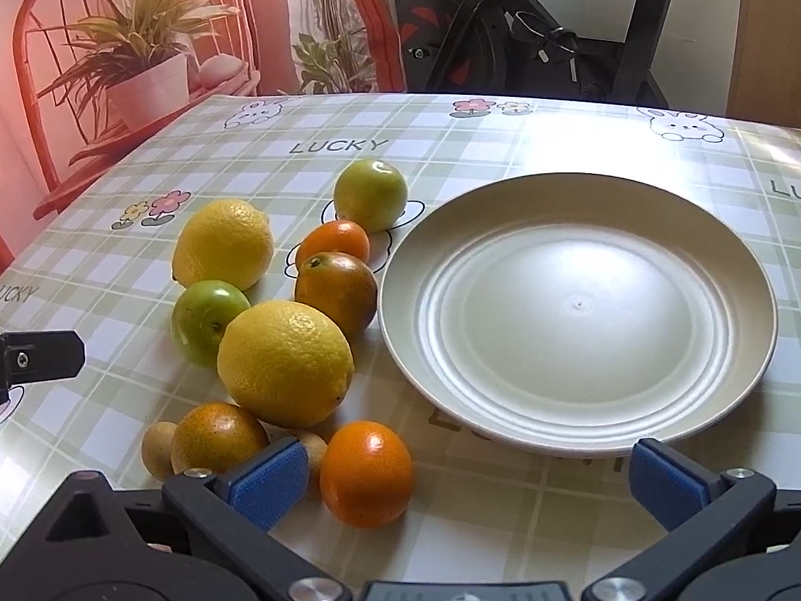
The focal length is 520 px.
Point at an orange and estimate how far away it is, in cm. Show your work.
Position in the image: (367, 471)
Edge pixels: (321, 455), (412, 496)
Span in pixels = sqrt((412 - 321)**2 + (496 - 455)**2) = 100 px
True span ~ 3.6 cm
Depth = focal length * true span / span in pixels = 520 * 3.6 / 100 = 18.7 cm
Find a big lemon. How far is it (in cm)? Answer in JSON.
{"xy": [286, 363], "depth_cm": 19.4}
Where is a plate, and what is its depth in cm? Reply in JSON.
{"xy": [712, 246], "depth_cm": 26.3}
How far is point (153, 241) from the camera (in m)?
0.36
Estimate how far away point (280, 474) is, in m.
0.11
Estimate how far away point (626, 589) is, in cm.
5.6
